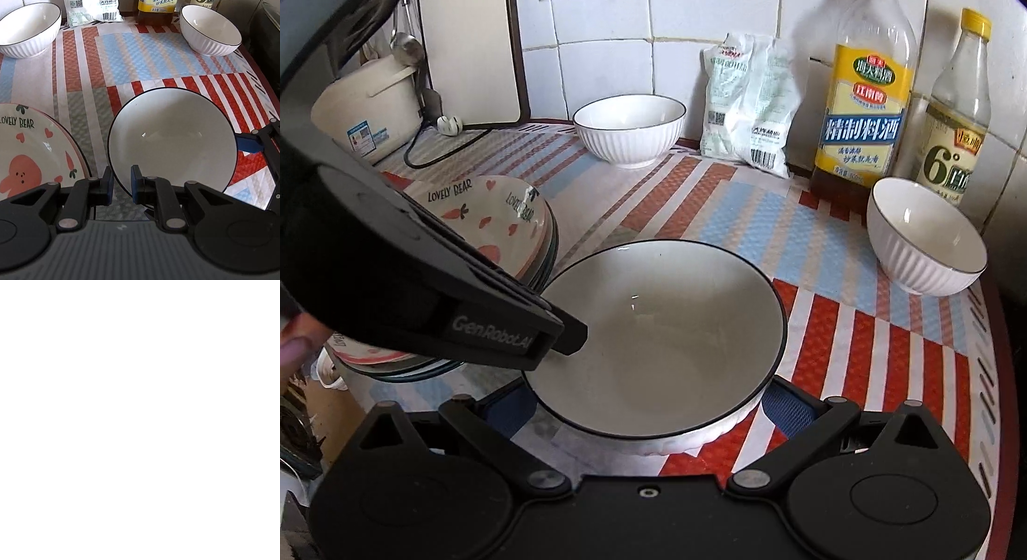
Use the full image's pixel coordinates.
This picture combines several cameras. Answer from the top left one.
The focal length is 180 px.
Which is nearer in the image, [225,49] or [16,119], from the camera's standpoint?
[16,119]

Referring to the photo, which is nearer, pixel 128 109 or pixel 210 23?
pixel 128 109

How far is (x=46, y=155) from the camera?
164mm

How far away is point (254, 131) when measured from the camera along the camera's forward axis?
0.515 ft

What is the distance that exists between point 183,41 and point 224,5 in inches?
8.95

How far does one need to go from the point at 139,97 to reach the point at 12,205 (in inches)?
5.48

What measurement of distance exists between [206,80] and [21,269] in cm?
30.6

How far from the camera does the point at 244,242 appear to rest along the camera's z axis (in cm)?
4.7

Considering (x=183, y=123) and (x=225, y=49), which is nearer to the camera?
(x=183, y=123)

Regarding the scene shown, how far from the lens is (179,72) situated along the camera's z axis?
0.875ft

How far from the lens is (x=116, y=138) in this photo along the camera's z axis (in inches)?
6.35

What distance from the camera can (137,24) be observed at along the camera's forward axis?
301 mm

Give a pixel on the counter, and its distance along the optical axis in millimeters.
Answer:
(79, 79), 236 millimeters

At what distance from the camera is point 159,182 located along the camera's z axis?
102 millimetres

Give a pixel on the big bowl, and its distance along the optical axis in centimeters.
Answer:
(172, 143), 18.7 centimeters

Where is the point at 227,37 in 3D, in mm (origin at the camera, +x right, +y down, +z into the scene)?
(168, -184, 271)

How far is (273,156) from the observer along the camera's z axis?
0.406 ft

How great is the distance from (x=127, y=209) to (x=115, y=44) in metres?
0.25

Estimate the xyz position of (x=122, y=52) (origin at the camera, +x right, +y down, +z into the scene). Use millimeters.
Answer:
(-26, -137, 263)
